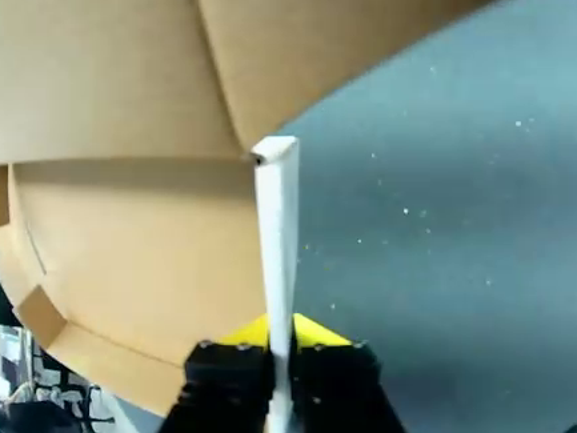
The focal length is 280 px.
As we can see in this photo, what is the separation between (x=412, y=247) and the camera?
0.139 m

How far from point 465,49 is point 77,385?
321.6cm

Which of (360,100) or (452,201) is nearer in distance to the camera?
(452,201)

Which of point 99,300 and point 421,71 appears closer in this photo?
point 99,300

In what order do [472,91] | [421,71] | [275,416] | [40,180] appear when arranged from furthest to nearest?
[421,71] > [472,91] > [40,180] > [275,416]

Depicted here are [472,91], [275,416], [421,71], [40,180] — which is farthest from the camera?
[421,71]

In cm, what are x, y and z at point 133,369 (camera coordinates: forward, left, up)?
(14.5, 10.1, -10.3)

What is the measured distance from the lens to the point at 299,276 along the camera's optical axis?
0.171m

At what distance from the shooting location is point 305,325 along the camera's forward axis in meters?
0.093

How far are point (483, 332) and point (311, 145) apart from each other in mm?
166

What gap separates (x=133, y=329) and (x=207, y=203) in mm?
109

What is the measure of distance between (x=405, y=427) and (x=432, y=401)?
1.9cm

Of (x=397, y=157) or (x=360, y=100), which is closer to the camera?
(x=397, y=157)

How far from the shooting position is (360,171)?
172 millimetres

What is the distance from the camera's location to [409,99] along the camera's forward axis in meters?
0.168

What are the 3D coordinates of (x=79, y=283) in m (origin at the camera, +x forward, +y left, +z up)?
(0.143, 0.137, -0.046)

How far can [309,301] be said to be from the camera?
6.32 inches

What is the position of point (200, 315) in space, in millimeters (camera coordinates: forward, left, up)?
(131, 44, -50)

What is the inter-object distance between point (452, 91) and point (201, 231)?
176 millimetres

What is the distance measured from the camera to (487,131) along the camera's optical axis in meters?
0.130

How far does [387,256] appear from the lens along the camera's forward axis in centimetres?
14.5

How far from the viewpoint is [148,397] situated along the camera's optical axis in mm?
127

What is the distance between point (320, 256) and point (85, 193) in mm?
138
